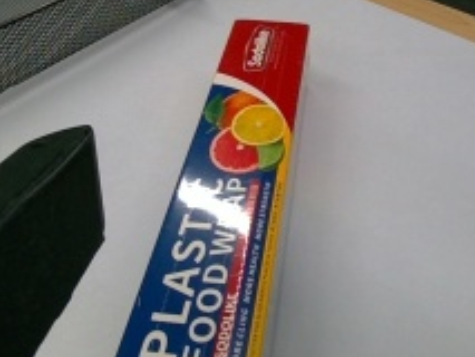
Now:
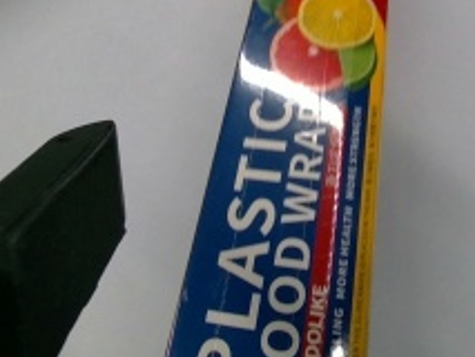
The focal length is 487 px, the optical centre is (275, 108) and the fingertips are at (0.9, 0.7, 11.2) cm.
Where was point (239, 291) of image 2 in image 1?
[176, 299]
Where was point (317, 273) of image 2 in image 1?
[231, 285]
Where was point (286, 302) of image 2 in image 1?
[208, 304]
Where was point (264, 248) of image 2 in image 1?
[196, 271]
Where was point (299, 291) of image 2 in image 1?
[218, 297]
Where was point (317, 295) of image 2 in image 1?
[230, 299]
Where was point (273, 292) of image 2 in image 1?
[200, 299]
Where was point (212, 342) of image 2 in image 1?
[154, 332]
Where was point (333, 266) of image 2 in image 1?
[242, 280]
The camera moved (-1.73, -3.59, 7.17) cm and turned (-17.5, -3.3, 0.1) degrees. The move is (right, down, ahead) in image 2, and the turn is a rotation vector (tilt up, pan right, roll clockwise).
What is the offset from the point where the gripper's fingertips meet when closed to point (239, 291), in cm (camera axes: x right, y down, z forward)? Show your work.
Match in image 1: (176, 299)
Lens distortion: small
Corrected for the turn = (176, 299) rotated by (17.5, 3.3, -0.1) degrees = (211, 140)
Parallax in y = 140 − 291 = -151 px
Pixels from centre = 140 − 108 = 32 px
Depth = (focal length × move down − pixels from centre × move ahead) ÷ parallax = (487 × (-3.59) − 32 × 7.17) ÷ (-151) = (-1748.33 − 229.44) ÷ (-151) = -1977.77 ÷ (-151) = 13.1 cm
Right of the camera = (x − centre x) × depth ÷ focal length = (239 − 275) × 13.1 ÷ 487 = -1.0 cm
Down from the camera = (y − centre y) × depth ÷ focal length = (291 − 108) × 13.1 ÷ 487 = 4.9 cm
From the fingertips = (right, down, depth) − fingertips = (-1.0, 4.9, 13.1) − (0.9, 0.7, 11.2) = (-1.9, 4.2, 1.9) cm
Between the fingers? no
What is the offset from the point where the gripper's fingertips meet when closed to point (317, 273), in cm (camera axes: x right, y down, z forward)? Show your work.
Match in image 1: (231, 285)
Lens distortion: small
Corrected for the turn = (231, 285) rotated by (17.5, 3.3, -0.1) degrees = (261, 129)
Parallax in y = 129 − 273 = -144 px
Pixels from centre = 129 − 108 = 21 px
Depth = (focal length × move down − pixels from centre × move ahead) ÷ parallax = (487 × (-3.59) − 21 × 7.17) ÷ (-144) = (-1748.33 − 150.57) ÷ (-144) = -1898.9 ÷ (-144) = 13.2 cm
Right of the camera = (x − centre x) × depth ÷ focal length = (317 − 275) × 13.2 ÷ 487 = 1.1 cm
Down from the camera = (y − centre y) × depth ÷ focal length = (273 − 108) × 13.2 ÷ 487 = 4.5 cm
From the fingertips = (right, down, depth) − fingertips = (1.1, 4.5, 13.2) − (0.9, 0.7, 11.2) = (0.2, 3.8, 2.0) cm
Between the fingers? no
